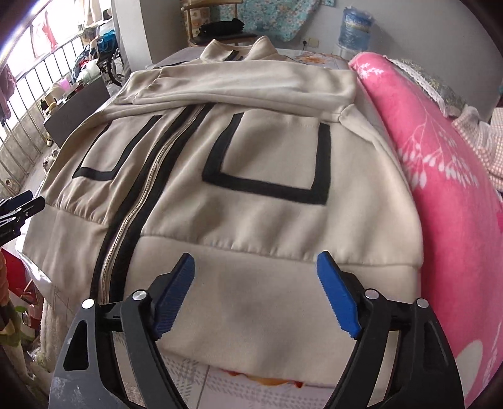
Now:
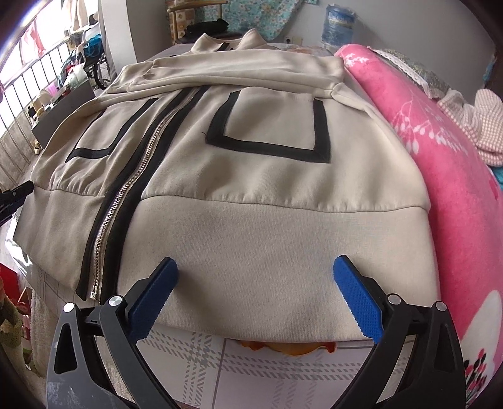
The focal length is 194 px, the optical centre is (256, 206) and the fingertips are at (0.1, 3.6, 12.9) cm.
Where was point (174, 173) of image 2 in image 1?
[170, 213]
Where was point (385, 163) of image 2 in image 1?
[384, 209]
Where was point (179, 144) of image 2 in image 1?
[176, 179]
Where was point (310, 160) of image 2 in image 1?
[305, 201]
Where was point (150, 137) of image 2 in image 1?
[151, 166]
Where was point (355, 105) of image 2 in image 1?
[362, 134]
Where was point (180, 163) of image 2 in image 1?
[176, 202]
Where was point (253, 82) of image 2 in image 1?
[258, 103]
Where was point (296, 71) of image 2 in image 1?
[304, 90]
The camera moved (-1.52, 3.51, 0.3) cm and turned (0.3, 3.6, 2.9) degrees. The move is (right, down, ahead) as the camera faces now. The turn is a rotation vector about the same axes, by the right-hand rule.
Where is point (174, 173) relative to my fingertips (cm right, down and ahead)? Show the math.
Same point in image 1: (170, 213)
Lens distortion: too large to triangulate
Depth ≈ 13.5 cm
Right of the camera ≈ -6.2 cm
Down from the camera ≈ -2.5 cm
Offset = (right, down, depth) − fingertips = (-6.2, -2.5, 13.5) − (0.1, 3.6, 12.9) = (-6.3, -6.1, 0.6) cm
Between the fingers? no
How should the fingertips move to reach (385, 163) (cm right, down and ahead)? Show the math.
Same point in image 1: (384, 209)
Lens distortion: too large to triangulate
Depth ≈ 14.1 cm
Right of the camera ≈ 11.5 cm
Down from the camera ≈ -3.8 cm
Offset = (right, down, depth) − fingertips = (11.5, -3.8, 14.1) − (0.1, 3.6, 12.9) = (11.4, -7.4, 1.2) cm
Between the fingers? no
